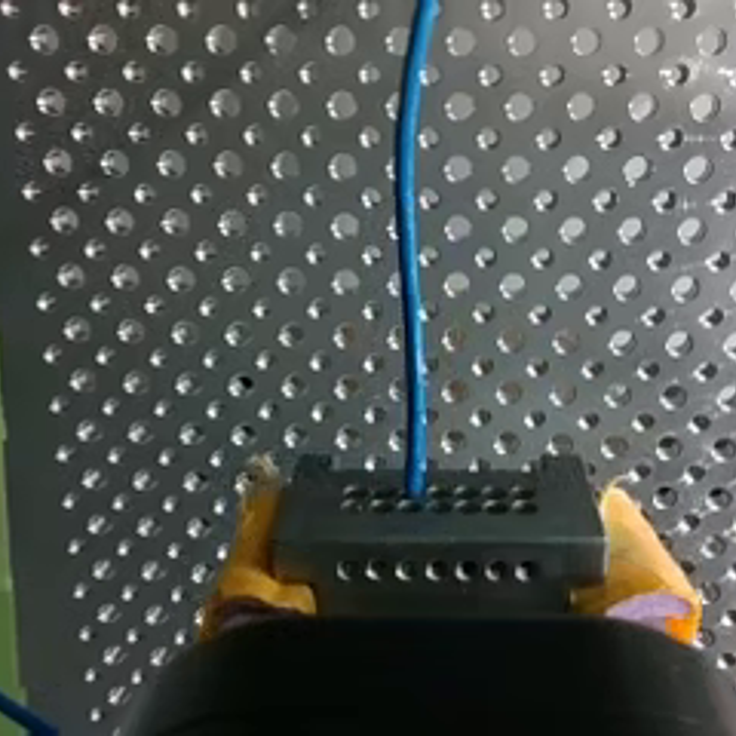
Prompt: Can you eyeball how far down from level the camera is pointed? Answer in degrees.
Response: 71

